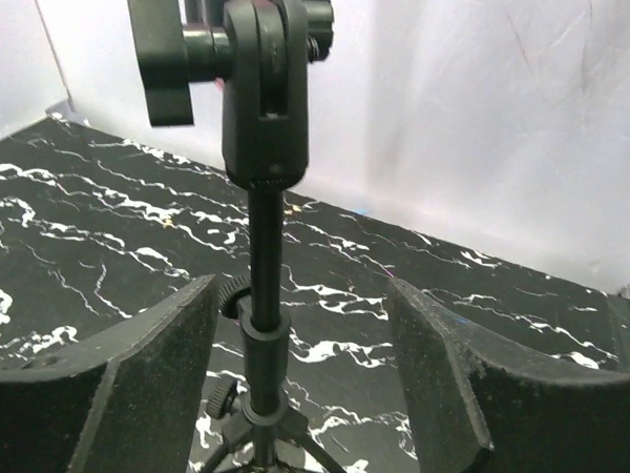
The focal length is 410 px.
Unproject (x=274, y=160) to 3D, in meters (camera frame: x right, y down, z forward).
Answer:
(-0.009, -0.018, 0.095)

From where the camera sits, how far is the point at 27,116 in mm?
531

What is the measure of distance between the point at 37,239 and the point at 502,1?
45.4cm

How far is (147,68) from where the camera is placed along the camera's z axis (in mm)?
83

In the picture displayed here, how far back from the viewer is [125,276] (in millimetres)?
366

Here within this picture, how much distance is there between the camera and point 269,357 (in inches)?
6.09

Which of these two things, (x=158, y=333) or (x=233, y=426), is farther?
(x=233, y=426)

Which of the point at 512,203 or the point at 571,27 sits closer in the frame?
the point at 571,27

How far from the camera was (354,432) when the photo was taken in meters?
0.287

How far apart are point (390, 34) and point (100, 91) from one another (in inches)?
15.93

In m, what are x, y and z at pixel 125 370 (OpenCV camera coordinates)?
(-0.034, 0.024, 0.073)

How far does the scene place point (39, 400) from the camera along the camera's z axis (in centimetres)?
5.0

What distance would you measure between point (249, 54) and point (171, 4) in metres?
0.019

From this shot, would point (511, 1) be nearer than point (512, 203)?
Yes

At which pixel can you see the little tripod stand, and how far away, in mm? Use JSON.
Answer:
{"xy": [263, 328], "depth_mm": 146}

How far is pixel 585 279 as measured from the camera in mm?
439

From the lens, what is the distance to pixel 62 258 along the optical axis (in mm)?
374

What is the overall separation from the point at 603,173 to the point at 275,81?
1.258ft
